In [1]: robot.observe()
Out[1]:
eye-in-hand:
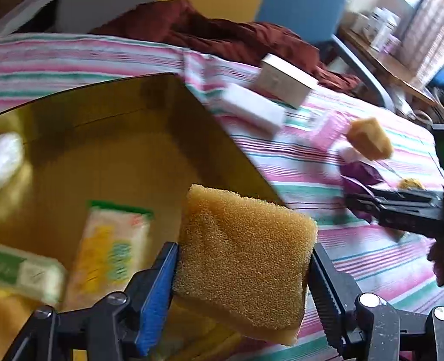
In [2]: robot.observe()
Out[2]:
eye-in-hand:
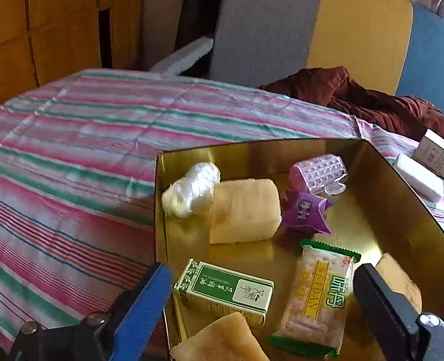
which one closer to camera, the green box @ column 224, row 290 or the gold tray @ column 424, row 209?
the green box
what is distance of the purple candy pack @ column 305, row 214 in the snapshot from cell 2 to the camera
24.9 cm
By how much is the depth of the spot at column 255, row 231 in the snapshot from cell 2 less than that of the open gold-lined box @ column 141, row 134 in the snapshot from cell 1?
5.6 cm
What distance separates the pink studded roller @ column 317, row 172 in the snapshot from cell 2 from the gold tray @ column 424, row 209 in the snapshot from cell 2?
13.7 cm
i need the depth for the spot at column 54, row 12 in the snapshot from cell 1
68.9 cm
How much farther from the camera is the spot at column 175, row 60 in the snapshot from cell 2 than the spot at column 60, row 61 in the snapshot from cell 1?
38.5 cm
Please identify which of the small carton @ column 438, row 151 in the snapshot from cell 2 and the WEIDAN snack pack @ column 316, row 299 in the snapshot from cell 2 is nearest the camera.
the WEIDAN snack pack
